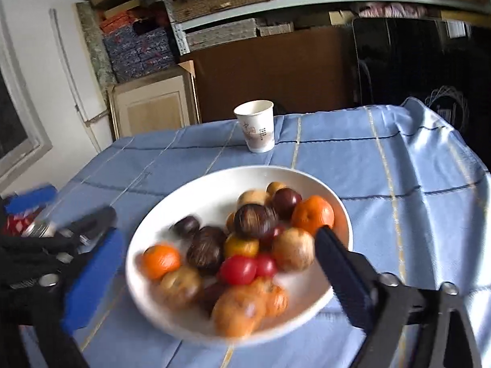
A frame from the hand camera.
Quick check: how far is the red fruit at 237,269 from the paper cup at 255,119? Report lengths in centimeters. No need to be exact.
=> They're about 29 cm apart.
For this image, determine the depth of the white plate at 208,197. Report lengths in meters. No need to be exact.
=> Its depth is about 0.36 m.
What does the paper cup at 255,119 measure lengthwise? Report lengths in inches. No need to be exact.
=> I'd say 4 in.
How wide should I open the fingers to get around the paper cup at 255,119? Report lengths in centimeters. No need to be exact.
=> 6 cm
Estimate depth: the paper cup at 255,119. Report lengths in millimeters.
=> Somewhere near 428 mm.
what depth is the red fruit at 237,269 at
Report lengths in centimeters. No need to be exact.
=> Roughly 20 cm.
